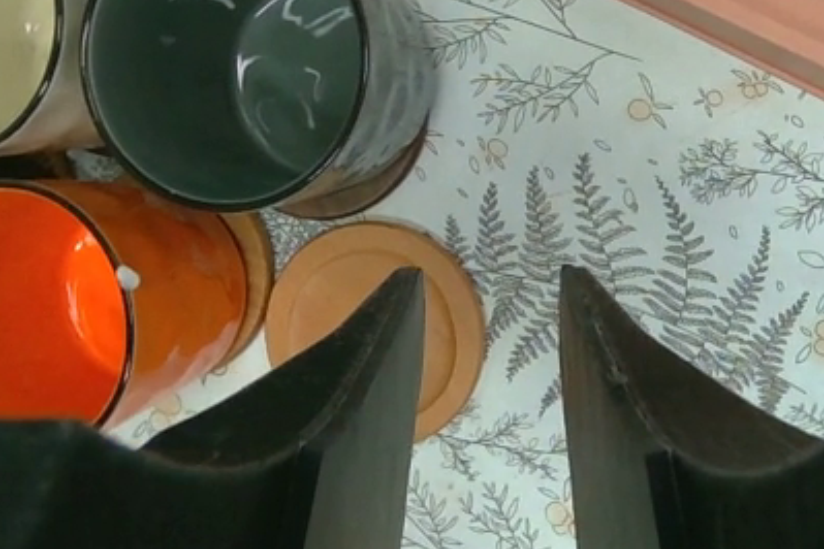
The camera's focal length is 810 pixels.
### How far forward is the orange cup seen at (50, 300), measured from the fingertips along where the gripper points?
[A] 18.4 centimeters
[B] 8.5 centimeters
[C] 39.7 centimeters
[B]

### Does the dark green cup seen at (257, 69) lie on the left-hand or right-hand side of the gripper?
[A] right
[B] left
[B]

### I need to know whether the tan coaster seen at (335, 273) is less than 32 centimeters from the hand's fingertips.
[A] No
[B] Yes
[B]

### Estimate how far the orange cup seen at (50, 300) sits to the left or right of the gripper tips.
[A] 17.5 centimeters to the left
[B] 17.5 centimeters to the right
[A]

